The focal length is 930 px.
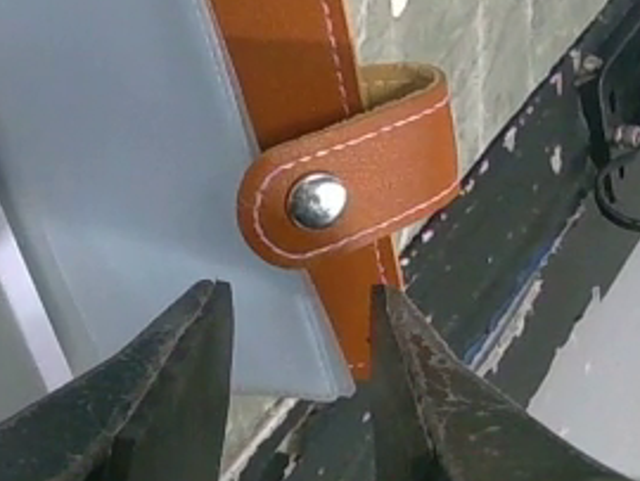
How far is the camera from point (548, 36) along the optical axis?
0.35 metres

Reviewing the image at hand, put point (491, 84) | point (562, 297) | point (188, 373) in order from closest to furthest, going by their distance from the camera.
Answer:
point (188, 373) → point (491, 84) → point (562, 297)

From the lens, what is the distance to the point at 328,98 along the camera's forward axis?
14.9cm

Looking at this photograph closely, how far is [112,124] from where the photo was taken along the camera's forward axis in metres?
0.15

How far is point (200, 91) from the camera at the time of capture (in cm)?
14.1

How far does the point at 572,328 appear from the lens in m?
0.41

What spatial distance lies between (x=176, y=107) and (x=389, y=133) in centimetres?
3.3

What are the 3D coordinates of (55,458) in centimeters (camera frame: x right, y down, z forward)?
(-2.2, 1.8, 7.9)

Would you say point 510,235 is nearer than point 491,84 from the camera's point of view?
No

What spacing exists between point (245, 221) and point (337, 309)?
1.08 inches

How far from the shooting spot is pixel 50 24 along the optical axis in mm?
143

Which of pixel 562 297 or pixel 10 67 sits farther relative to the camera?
pixel 562 297

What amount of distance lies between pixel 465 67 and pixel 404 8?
42 millimetres

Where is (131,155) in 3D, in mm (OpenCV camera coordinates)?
(-31, -14, 152)

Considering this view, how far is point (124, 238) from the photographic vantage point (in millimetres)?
162

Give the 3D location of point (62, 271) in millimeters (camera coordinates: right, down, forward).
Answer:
(-47, 6, 172)

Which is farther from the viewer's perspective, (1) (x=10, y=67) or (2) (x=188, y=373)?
(1) (x=10, y=67)

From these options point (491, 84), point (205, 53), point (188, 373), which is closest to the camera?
point (188, 373)

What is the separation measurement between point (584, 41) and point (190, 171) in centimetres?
27.3

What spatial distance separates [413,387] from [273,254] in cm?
4.5

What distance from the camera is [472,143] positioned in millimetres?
323

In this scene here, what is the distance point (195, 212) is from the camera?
153 mm

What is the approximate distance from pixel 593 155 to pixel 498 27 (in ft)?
0.33
